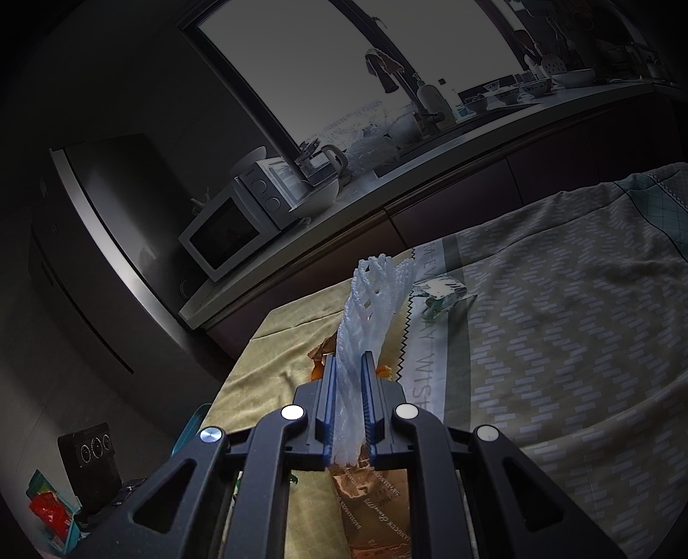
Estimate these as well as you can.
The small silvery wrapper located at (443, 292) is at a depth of 26.3 cm.
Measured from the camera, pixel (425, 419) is 7.2 cm away.
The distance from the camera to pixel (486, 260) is 29.2 cm.
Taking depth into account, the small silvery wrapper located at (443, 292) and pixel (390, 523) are 22.0 cm apart.
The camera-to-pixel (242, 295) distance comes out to 75.8 cm.
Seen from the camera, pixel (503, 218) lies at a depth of 30.6 cm.
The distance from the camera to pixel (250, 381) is 40.4 cm.
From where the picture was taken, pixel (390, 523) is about 12.5 cm away.
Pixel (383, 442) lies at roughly 6.8 cm from the camera.
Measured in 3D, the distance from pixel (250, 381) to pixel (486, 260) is 39.6 cm.
